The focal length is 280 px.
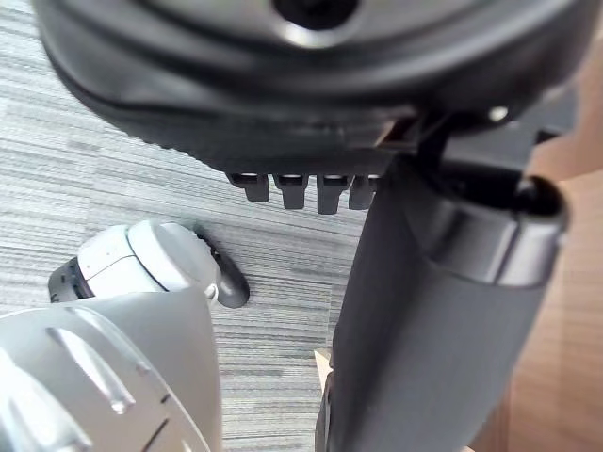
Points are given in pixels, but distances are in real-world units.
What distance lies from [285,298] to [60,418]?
1.691 feet

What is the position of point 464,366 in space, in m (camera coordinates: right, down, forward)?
(0.025, 0.021, 0.046)

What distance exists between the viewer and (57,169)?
0.487 m

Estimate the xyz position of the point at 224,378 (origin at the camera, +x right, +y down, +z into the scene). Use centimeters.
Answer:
(-17.6, 27.1, 55.6)

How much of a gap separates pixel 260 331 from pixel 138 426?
484 mm

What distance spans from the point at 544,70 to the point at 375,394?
5.9 centimetres

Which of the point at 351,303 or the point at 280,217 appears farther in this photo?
the point at 280,217

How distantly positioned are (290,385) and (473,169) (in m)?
0.637

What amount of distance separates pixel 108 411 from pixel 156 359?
43 mm

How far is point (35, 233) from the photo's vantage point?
18.59 inches

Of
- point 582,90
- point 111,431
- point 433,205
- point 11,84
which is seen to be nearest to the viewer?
point 433,205

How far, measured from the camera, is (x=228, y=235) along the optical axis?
571 millimetres

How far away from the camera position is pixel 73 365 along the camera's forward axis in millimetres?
107

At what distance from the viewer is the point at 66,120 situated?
0.495 m

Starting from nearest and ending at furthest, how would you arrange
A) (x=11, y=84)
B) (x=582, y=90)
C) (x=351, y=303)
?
1. (x=351, y=303)
2. (x=582, y=90)
3. (x=11, y=84)

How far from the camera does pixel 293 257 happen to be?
609 mm

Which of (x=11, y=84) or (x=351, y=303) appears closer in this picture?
(x=351, y=303)

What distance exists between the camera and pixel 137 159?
1.726ft

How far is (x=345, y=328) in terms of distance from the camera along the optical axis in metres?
0.065

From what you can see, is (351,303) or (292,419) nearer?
(351,303)

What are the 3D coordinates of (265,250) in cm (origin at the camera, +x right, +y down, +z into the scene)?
(-10.3, 2.1, 59.2)

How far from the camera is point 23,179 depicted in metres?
0.470
